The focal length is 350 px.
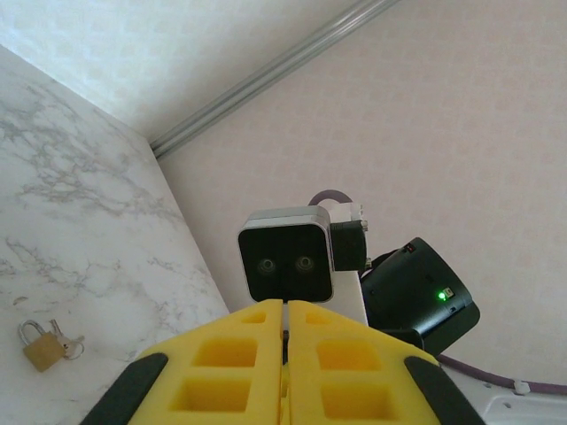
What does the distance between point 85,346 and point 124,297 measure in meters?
0.094

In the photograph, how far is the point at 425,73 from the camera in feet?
2.426

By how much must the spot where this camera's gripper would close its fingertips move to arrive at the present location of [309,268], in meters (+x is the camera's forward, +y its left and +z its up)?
(0.064, -0.011, 0.003)

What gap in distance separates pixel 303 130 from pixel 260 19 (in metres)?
0.238

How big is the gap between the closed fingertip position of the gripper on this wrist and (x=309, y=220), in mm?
64

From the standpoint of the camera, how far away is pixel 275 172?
77.4 cm

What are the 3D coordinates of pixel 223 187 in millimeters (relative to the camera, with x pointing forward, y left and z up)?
(794, 134, 54)

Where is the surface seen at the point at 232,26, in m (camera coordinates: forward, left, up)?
(0.652, 0.094, 0.350)

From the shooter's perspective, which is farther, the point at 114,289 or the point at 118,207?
the point at 118,207

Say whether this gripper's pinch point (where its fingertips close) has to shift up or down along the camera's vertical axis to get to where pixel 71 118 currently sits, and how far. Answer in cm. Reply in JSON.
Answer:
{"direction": "up", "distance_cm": 17.7}

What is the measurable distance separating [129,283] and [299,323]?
0.423 meters

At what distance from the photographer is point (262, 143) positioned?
0.794 metres

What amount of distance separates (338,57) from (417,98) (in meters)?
0.203

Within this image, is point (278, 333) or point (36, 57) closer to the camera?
point (278, 333)

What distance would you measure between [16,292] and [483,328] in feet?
2.284

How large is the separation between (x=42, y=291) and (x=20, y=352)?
6.4 cm

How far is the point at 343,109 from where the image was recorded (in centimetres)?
76.6

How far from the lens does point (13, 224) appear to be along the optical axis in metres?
0.332

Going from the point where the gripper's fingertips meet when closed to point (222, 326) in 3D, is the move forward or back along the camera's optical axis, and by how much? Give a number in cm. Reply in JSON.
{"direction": "back", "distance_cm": 2.0}

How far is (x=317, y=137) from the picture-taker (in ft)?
2.516

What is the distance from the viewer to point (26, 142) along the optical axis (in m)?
0.414

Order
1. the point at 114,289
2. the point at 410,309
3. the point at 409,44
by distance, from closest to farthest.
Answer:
the point at 410,309, the point at 114,289, the point at 409,44

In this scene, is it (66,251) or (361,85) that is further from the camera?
(361,85)

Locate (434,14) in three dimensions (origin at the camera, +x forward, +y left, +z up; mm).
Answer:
(758, -336, 434)

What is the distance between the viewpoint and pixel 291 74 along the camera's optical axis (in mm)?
809

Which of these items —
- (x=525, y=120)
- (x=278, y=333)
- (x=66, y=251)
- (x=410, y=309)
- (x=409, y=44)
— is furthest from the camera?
(x=409, y=44)

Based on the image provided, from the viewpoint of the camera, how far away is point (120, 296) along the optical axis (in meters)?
0.413
